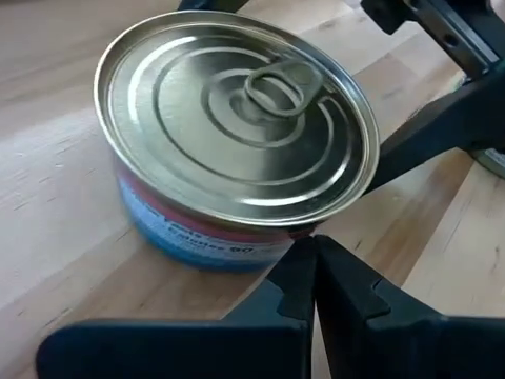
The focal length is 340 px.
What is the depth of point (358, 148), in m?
0.110
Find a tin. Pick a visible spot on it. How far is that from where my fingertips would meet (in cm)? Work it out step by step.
Where the fingertips would meet: pixel (317, 252), depth ≈ 11.0 cm
Tin: pixel (237, 119), depth ≈ 9.8 cm
Forward = object depth - fingertip depth = 9.8 - 11.0 = -1.2 cm
Right of the fingertips ≈ -2.4 cm
Down from the fingertips ≈ -4.0 cm
Distance = √(forward² + right² + down²) = √((-1.2)² + (-2.4)² + (-4.0)²) = 4.8 cm
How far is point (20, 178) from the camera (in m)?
0.113
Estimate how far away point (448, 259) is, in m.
0.155
